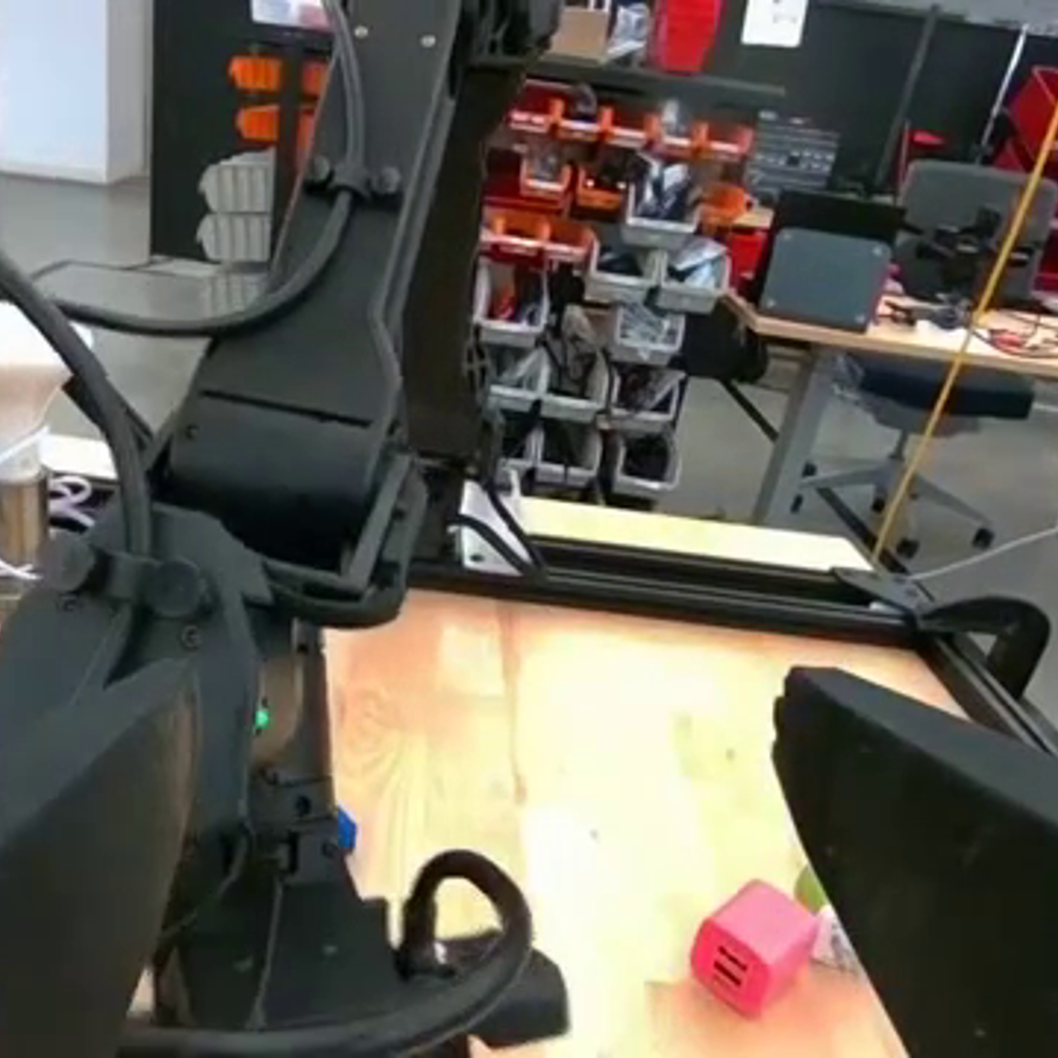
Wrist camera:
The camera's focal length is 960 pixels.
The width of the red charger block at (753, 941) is 0.051 m.
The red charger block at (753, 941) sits 0.374 m from the camera.
